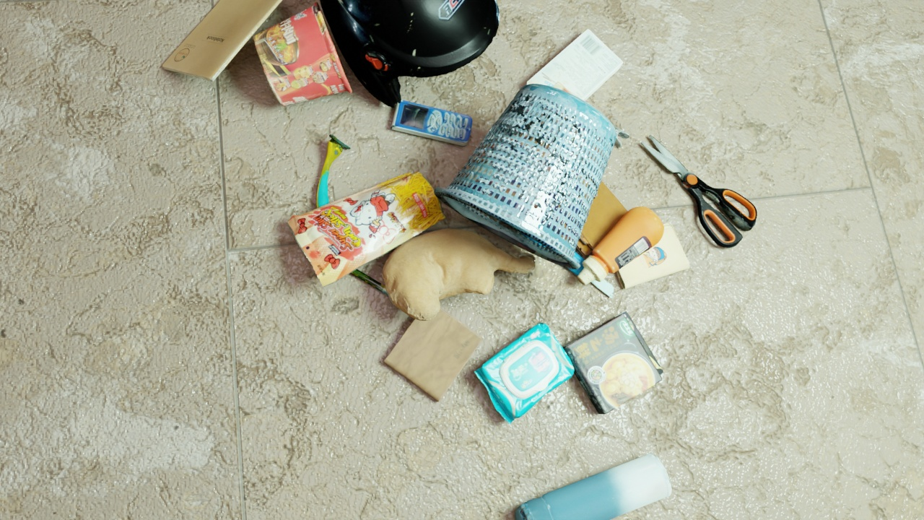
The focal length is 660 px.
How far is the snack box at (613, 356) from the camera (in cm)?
99.0
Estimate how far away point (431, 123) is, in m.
1.04
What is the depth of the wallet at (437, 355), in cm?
96.6
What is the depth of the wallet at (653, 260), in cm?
104.6
